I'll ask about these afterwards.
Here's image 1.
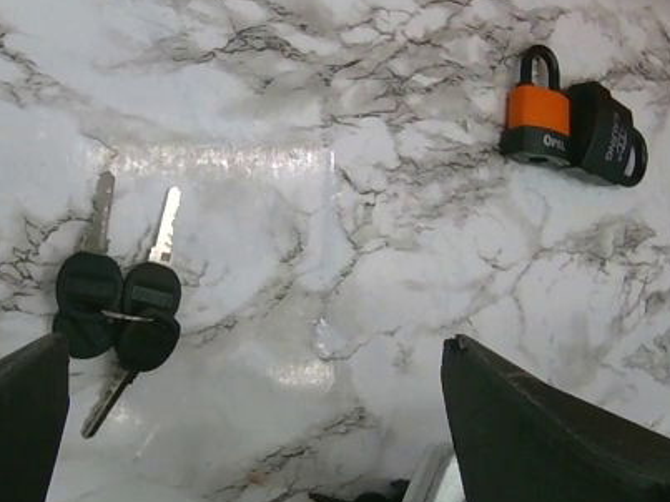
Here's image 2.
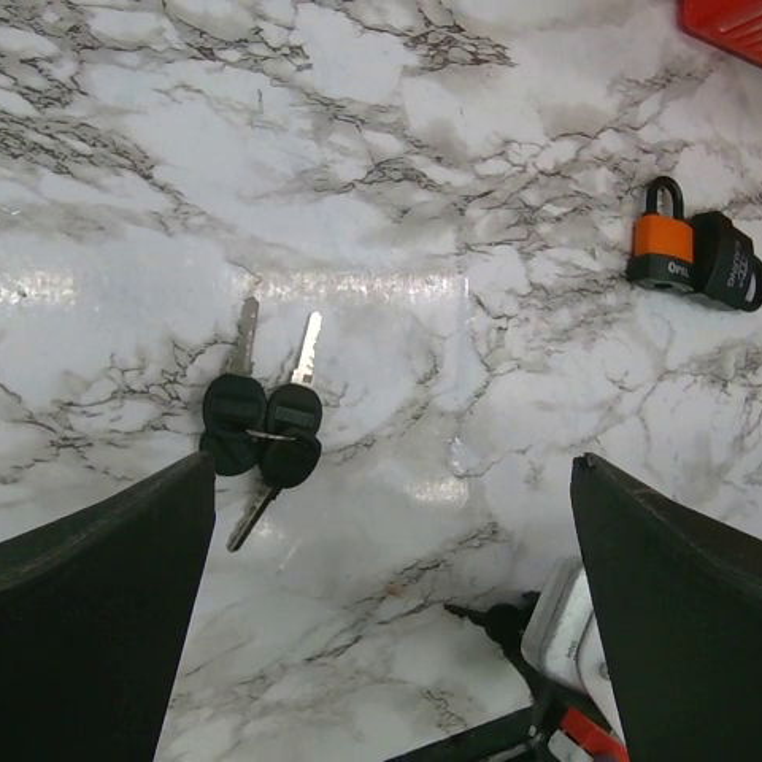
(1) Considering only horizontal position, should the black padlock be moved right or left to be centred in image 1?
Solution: Left.
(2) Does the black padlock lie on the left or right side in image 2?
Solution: Right.
